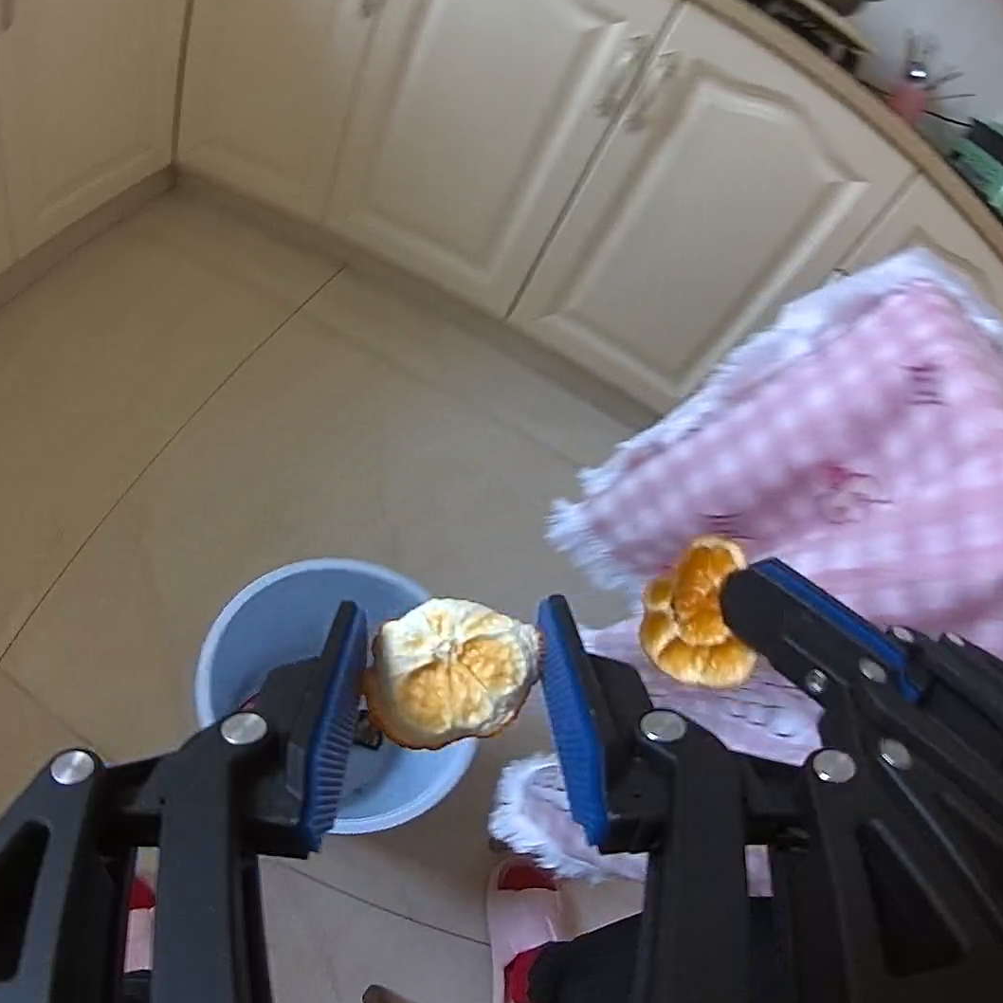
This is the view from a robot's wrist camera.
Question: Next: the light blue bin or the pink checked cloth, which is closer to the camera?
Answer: The pink checked cloth

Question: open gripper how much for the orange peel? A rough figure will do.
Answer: 3 cm

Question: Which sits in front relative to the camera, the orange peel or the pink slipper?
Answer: The orange peel

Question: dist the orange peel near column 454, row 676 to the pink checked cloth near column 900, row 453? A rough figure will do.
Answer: 25 cm

